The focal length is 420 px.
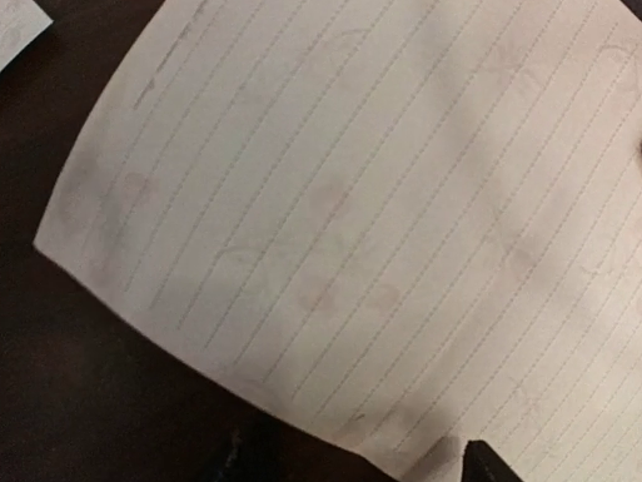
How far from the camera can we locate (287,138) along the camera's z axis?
10.9 centimetres

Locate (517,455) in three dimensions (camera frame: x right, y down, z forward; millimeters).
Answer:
(58, 64, 105)

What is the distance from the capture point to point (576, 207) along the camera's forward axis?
10.1cm

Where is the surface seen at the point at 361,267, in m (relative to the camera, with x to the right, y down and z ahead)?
(0.010, 0.007, 0.108)

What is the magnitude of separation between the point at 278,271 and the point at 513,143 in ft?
0.234

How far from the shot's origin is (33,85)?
10.7cm

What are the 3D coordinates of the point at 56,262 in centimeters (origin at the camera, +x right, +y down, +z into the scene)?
(-7.2, 0.6, 10.0)

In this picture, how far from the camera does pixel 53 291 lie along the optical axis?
9.9 centimetres

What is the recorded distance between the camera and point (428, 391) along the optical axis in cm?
10.6

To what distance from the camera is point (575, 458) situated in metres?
0.104

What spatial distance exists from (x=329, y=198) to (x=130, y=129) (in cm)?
6.0

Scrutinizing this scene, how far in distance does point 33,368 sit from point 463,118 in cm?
13.6

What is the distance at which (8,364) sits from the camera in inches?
3.68

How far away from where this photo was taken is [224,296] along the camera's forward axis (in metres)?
0.105

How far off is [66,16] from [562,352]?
0.190 metres

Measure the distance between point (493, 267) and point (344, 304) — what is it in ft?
0.135

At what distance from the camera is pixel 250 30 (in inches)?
4.33

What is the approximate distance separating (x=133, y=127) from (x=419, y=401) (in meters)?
0.109
